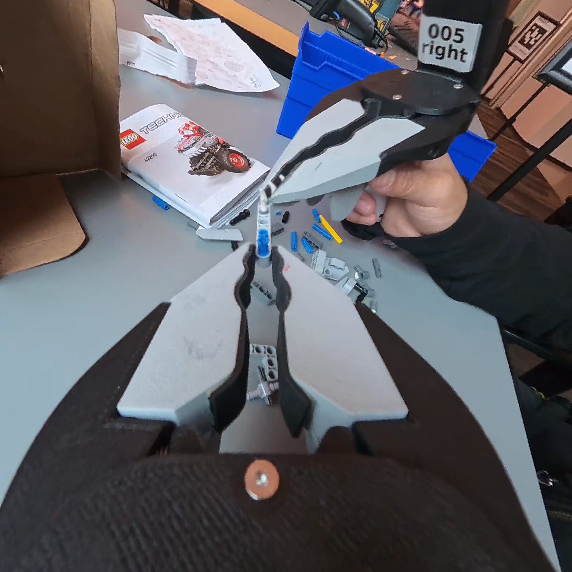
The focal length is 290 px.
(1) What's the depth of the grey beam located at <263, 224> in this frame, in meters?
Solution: 0.152
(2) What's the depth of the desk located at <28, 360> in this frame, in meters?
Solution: 0.143
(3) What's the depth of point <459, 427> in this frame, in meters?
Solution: 0.065
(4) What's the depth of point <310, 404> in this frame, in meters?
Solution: 0.070
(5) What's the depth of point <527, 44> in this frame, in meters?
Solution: 2.614
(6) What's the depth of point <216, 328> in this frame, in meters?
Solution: 0.085
